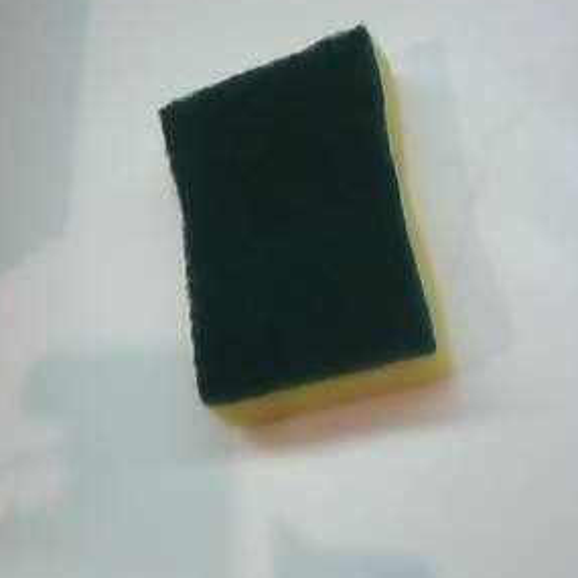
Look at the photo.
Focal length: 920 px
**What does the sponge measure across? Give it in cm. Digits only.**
6.7

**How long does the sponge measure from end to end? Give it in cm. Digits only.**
10.7

